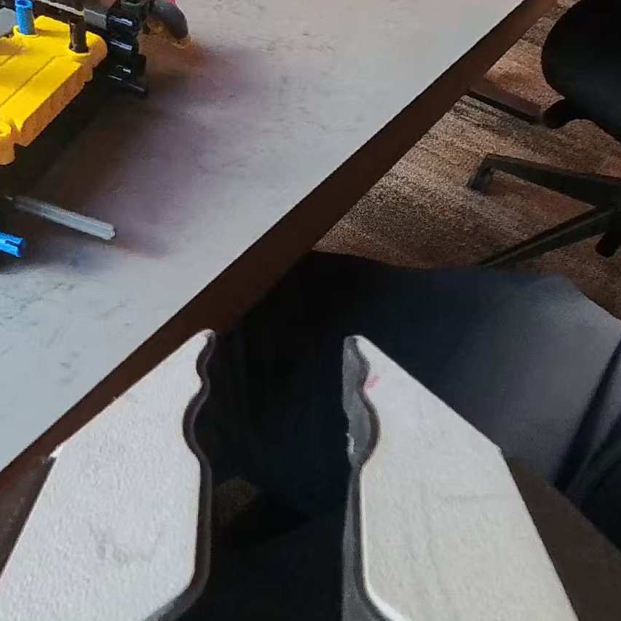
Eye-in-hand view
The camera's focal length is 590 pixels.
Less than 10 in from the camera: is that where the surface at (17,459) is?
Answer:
yes
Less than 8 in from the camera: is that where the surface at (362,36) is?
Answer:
no
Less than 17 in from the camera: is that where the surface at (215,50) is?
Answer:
yes
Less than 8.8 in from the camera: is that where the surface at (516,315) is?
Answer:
no
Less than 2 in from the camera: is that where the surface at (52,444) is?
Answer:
no
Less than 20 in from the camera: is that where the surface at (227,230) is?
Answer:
yes
